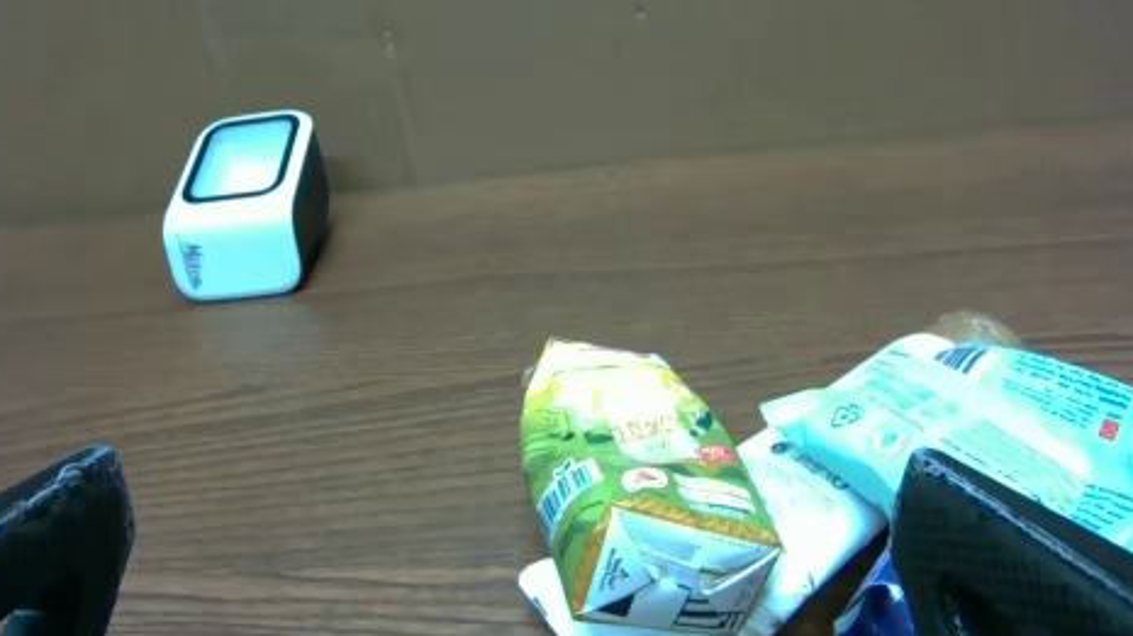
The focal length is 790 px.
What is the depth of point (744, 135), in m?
0.612
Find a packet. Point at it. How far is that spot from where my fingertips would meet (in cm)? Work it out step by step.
Where the fingertips would meet: at (505, 491), depth ≈ 9.5 cm
Packet: at (656, 530), depth ≈ 22.9 cm
Ahead = object depth - fingertip depth = 22.9 - 9.5 = 13.4 cm
Right of the fingertips ≈ 4.4 cm
Down from the fingertips ≈ 6.0 cm
Total distance = sqrt(ahead^2 + right^2 + down^2) = sqrt(13.4^2 + 4.4^2 + 6.0^2) = 15.3 cm
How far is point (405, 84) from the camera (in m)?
0.627
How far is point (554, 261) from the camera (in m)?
0.511
